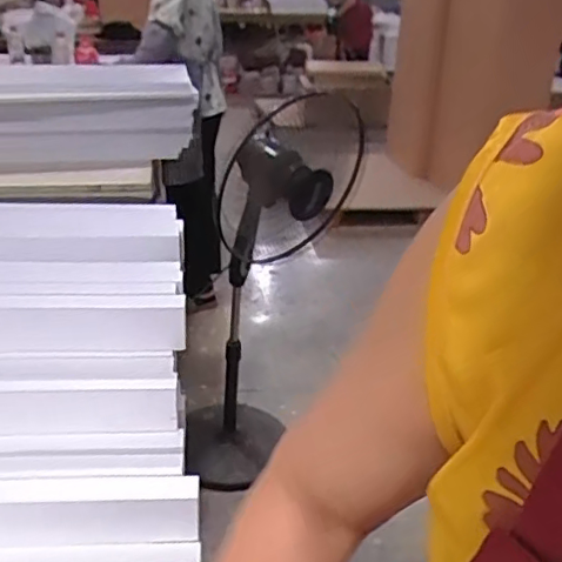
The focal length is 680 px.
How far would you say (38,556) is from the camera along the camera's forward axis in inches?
20.58

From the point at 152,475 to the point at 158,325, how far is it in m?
0.138

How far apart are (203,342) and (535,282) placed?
218.4 centimetres

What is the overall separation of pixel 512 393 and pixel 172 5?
1947mm

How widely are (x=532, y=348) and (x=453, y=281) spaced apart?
3.8 cm

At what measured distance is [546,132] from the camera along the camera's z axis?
0.233 metres

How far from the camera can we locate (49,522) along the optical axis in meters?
0.516

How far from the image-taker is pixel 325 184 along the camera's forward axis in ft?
4.762

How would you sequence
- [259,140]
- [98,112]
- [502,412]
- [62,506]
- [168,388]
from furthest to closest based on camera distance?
[98,112] > [259,140] > [168,388] > [62,506] > [502,412]

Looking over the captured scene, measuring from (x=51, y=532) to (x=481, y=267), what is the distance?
42.6 cm

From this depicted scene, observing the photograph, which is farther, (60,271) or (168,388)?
(60,271)

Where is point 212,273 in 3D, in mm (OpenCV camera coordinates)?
(-250, -28, 2440)

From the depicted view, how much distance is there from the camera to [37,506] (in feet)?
1.675

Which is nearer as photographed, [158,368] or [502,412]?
[502,412]

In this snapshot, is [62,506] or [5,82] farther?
[5,82]

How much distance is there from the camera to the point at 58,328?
0.601m

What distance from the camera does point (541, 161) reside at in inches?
8.92

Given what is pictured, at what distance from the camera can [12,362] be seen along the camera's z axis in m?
0.602

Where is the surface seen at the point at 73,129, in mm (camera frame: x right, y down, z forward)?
(-541, -394, 1750)

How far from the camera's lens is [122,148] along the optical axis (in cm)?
179.3

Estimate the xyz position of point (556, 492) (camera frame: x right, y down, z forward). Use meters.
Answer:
(0.088, 0.067, 0.217)

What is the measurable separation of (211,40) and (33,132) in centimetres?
62.6

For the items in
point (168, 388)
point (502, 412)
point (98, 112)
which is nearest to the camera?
point (502, 412)
